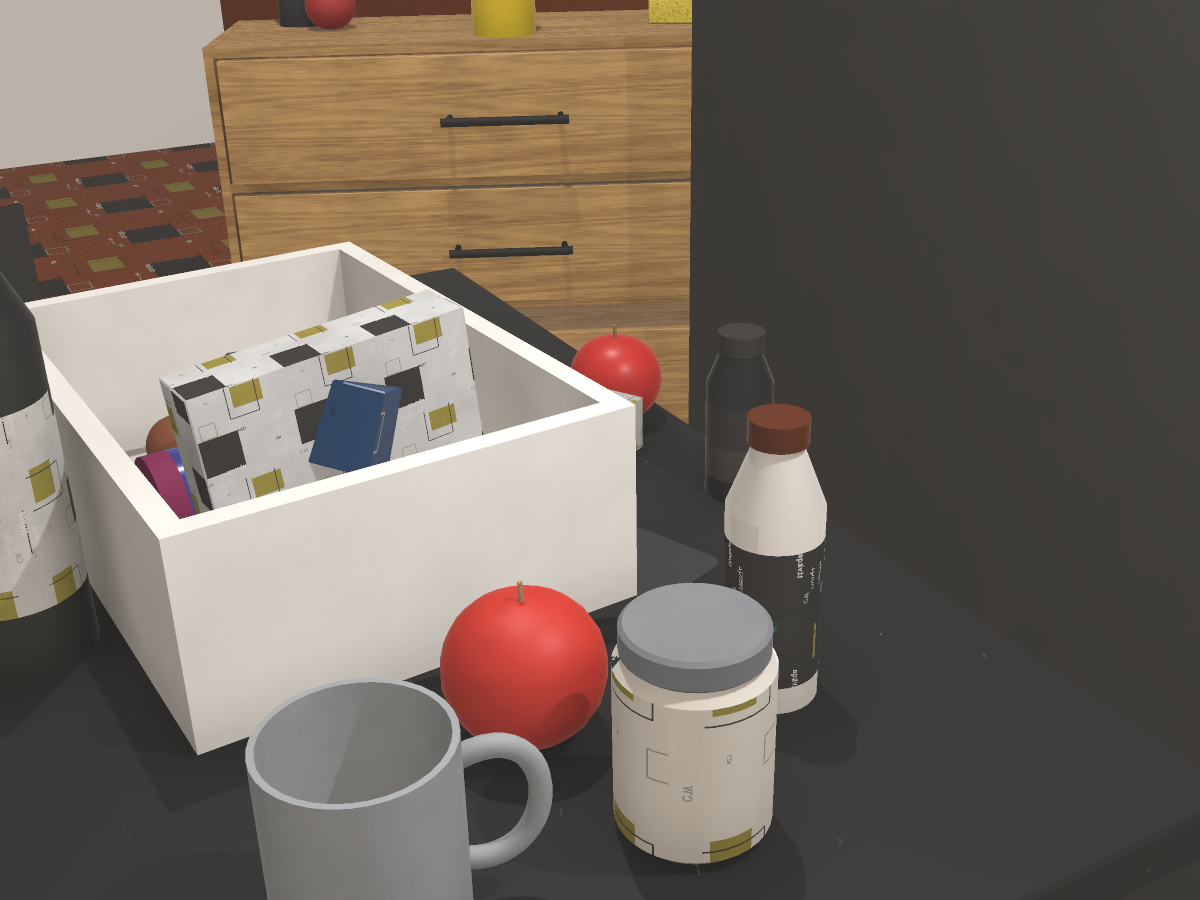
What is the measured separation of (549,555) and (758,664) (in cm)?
21.2

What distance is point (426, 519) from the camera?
69.6cm

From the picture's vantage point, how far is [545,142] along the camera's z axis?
173.8 cm

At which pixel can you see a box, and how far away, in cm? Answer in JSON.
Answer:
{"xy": [286, 387], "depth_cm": 72.1}

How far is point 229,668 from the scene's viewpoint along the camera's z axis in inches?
26.08

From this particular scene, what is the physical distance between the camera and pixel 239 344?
1.000 m

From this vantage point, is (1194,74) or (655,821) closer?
(655,821)

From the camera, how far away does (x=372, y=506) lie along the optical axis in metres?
0.675

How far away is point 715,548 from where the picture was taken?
33.26 inches

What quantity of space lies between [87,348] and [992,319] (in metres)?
0.691

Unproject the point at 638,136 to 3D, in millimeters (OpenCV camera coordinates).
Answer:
(49, -397, 1741)

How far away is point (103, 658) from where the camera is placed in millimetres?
749

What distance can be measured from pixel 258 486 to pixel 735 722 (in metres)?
0.306

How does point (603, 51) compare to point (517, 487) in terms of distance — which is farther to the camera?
point (603, 51)

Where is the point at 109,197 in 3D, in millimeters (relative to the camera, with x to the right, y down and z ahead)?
(-1562, -804, 4380)

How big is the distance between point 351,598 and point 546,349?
1.645 feet

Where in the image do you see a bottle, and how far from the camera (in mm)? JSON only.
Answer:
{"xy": [732, 401], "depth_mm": 867}

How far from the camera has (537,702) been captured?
2.061ft

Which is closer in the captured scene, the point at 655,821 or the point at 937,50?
the point at 655,821
